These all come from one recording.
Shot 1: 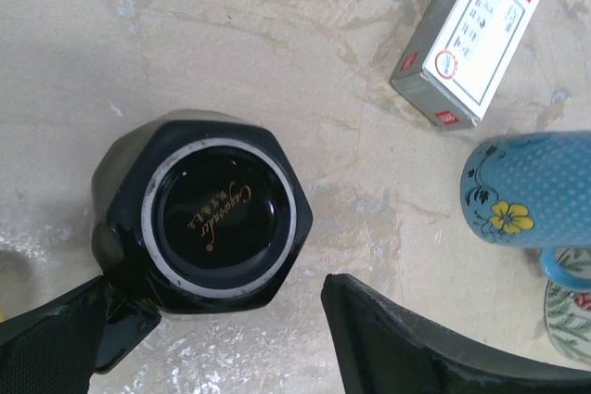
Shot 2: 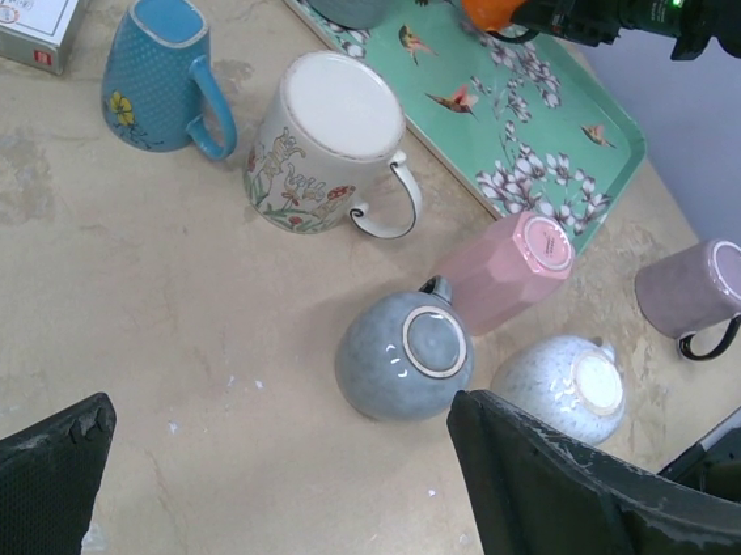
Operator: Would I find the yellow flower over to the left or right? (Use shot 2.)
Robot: Left
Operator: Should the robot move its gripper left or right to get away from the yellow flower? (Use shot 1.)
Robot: Left
